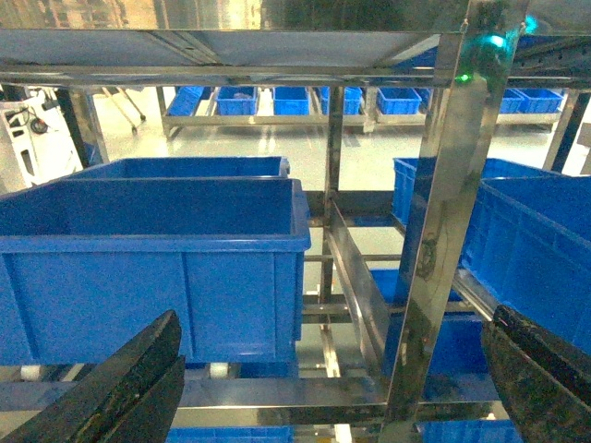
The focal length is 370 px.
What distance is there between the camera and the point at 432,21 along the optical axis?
228 millimetres

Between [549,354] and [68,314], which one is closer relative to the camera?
[549,354]

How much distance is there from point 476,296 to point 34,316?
2.059ft

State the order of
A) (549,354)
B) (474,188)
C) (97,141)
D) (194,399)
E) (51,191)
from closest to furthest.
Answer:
1. (549,354)
2. (474,188)
3. (194,399)
4. (51,191)
5. (97,141)

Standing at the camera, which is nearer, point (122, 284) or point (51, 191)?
point (122, 284)

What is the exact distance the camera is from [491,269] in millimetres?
618

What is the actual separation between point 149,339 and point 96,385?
0.01 m

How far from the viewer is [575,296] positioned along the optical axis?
43.9 cm

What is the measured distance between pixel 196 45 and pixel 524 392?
0.35 m

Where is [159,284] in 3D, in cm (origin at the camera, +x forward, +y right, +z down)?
(40.5, -15.8, 5.9)

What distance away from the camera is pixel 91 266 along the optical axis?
396 mm

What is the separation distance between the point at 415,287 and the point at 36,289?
0.40 metres

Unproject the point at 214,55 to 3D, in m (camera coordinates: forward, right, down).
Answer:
(0.450, -0.109, -0.212)

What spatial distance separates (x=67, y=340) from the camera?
1.437ft

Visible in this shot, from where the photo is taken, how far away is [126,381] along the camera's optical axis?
0.240 feet

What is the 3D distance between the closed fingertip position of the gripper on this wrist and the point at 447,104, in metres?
0.21

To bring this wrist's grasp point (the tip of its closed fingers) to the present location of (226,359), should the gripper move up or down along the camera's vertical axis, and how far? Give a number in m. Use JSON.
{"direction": "down", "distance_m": 0.134}

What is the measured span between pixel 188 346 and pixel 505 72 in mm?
412

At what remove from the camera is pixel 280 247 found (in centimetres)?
38.6

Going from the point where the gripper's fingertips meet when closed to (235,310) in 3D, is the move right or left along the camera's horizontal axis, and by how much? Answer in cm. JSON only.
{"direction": "left", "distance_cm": 8.7}

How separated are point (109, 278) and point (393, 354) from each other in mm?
314

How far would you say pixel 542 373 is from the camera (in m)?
0.08

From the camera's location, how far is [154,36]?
0.981 ft

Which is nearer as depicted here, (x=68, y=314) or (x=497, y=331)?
(x=497, y=331)

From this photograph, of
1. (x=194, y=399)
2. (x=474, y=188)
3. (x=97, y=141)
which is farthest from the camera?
(x=97, y=141)

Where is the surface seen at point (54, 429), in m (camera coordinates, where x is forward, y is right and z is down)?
(0.061, -0.041, 0.033)

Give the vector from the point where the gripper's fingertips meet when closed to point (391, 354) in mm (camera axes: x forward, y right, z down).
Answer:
(291, 83, 108)
